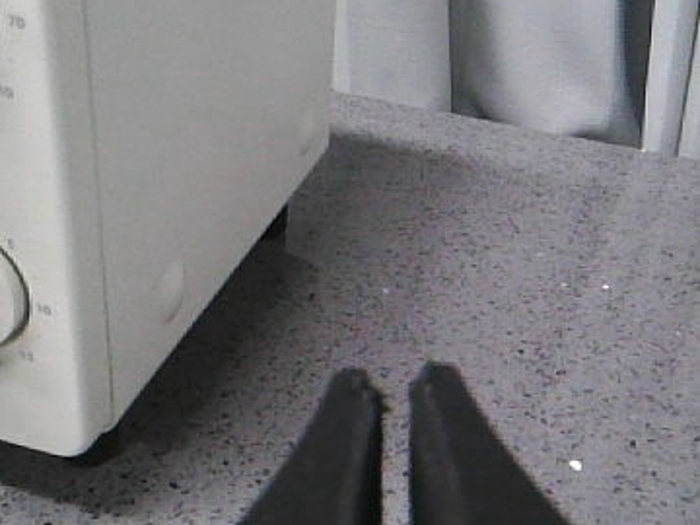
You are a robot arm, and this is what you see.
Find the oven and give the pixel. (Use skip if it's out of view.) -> (168, 63)
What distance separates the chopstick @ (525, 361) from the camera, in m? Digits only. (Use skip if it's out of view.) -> skip
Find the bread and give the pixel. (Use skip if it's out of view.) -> skip
